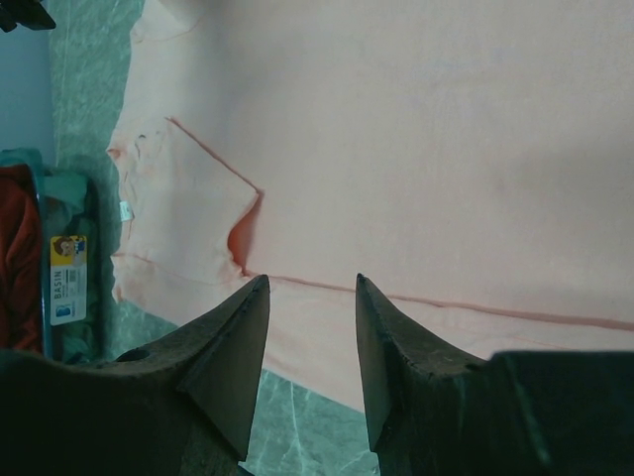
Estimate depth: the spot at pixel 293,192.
0.329 m
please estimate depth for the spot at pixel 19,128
0.680 m
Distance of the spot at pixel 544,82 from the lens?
0.209 m
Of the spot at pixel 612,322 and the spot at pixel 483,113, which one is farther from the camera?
the spot at pixel 483,113
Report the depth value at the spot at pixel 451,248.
0.247 m
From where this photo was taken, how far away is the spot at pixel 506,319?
0.228 m
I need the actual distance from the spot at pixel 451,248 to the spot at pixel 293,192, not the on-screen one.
0.141 m
